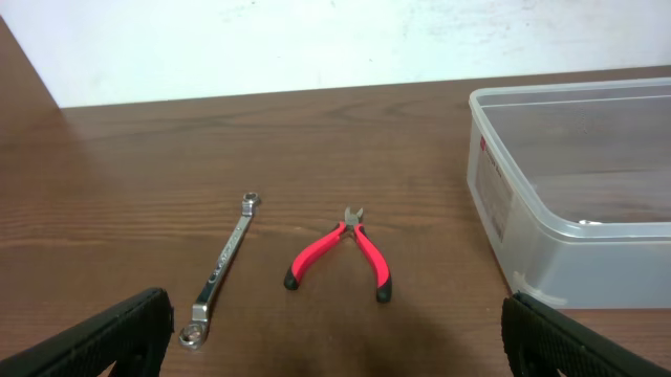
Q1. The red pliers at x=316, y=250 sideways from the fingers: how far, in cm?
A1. Estimate: 1.9 centimeters to the left.

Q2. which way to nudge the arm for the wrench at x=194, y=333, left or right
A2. Left.

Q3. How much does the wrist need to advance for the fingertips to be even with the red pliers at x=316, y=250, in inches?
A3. Something like 6.9 inches.

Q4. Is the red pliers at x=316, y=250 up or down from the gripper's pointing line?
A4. Move the gripper down.

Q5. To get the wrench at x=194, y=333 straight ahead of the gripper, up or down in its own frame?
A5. It's down in the gripper's frame.

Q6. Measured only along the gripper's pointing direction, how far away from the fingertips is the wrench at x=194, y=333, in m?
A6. Approximately 0.110 meters.

